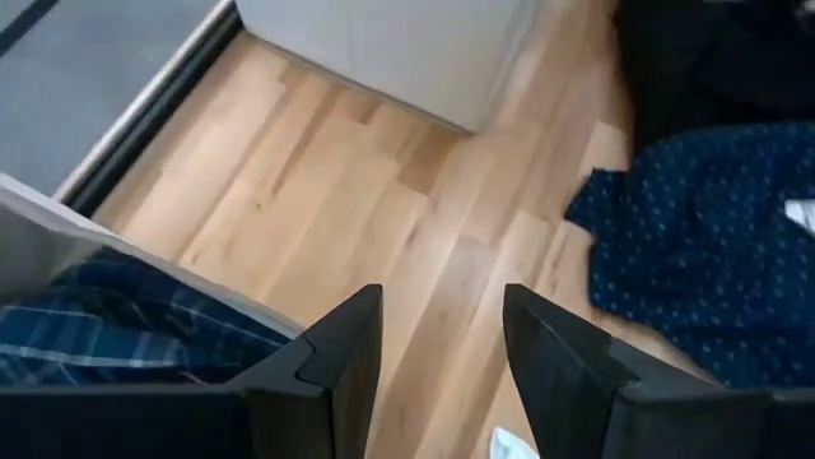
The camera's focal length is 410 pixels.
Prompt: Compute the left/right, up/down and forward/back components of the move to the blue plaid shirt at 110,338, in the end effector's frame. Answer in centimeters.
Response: left 21.6 centimeters / down 10.8 centimeters / forward 14.1 centimeters

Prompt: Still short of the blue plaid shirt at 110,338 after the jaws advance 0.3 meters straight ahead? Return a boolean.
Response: false

